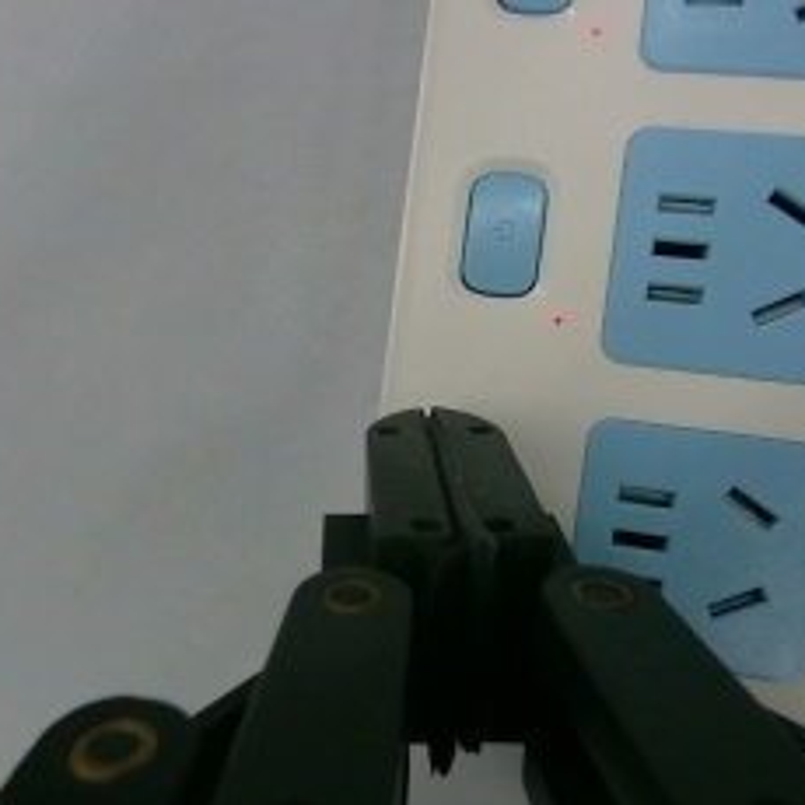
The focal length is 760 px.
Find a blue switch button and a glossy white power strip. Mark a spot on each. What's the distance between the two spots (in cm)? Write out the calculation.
Blue switch button: pixel (498, 257), depth ~ 11.4 cm
Glossy white power strip: pixel (540, 85), depth ~ 11.2 cm
Offset in the image plane ~ 2.6 cm
Depth offset = 11.4 - 11.2 = 0.2 cm
Total distance = sqrt(offset in the image plane**2 + depth offset**2) = sqrt(2.6**2 + 0.2**2) = 2.6 cm
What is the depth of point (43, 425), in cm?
16.2
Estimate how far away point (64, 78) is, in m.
0.161
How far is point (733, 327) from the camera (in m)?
0.107
